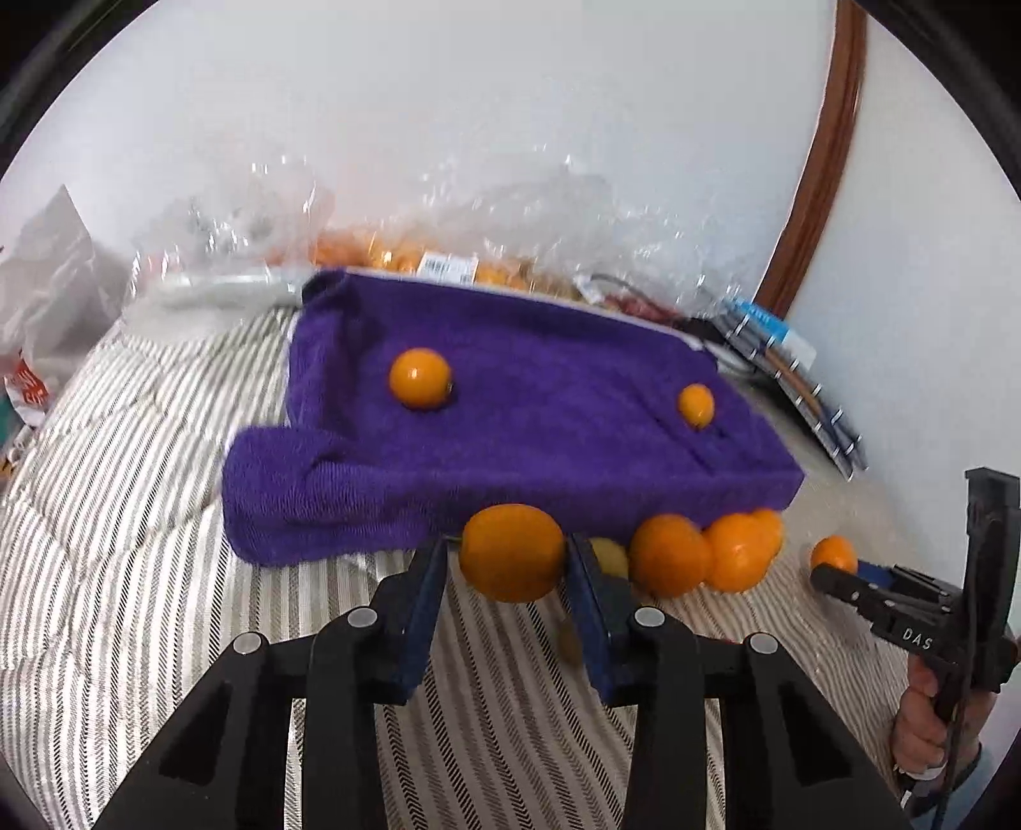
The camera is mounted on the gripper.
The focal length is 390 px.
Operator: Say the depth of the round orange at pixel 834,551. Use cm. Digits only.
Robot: 18.3
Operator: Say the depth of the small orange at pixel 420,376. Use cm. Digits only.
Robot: 20.4
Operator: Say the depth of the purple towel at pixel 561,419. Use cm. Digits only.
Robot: 25.1
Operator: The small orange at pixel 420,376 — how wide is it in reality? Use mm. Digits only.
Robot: 34
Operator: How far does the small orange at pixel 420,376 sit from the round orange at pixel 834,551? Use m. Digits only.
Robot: 0.285
